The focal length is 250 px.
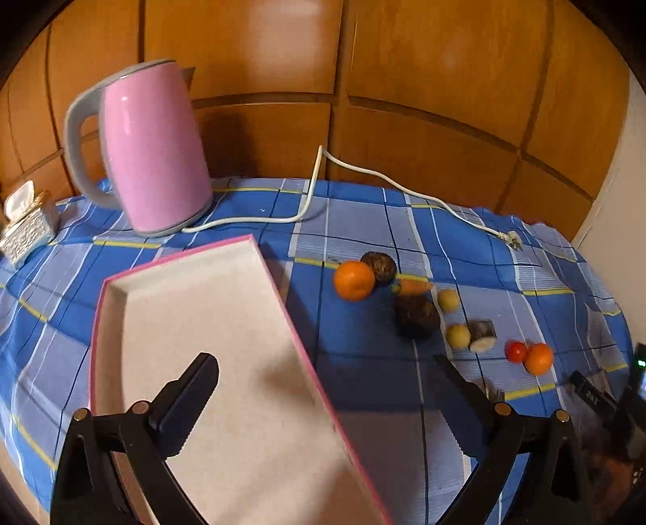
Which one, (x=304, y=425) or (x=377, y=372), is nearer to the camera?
(x=304, y=425)

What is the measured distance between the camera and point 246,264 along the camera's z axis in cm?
25.9

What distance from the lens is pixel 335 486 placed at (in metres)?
0.131

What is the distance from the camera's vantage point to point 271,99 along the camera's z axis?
33.5cm

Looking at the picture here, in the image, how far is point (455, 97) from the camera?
0.962 ft

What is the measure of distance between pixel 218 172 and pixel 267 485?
497 millimetres

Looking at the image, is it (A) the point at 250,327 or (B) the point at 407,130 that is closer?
(A) the point at 250,327

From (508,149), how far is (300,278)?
488 millimetres

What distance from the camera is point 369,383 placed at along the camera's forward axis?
0.642 feet

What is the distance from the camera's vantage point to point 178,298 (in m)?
0.230

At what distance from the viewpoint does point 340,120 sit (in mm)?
361

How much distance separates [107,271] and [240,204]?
226 mm

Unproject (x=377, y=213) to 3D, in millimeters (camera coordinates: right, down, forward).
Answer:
(89, -106, 370)

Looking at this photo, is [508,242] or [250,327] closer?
[250,327]

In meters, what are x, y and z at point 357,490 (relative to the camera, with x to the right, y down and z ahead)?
(0.026, 0.148, 0.127)

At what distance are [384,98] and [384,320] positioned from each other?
1.163ft

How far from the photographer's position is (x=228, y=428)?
0.154 m

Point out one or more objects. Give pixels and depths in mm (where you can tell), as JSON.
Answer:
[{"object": "pink-rimmed tray", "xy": [194, 323], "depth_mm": 213}, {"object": "small orange", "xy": [538, 358]}, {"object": "large orange", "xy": [354, 280], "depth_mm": 233}, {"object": "dark rough fruit", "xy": [378, 267], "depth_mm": 263}, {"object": "red tomato", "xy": [516, 351], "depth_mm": 205}]
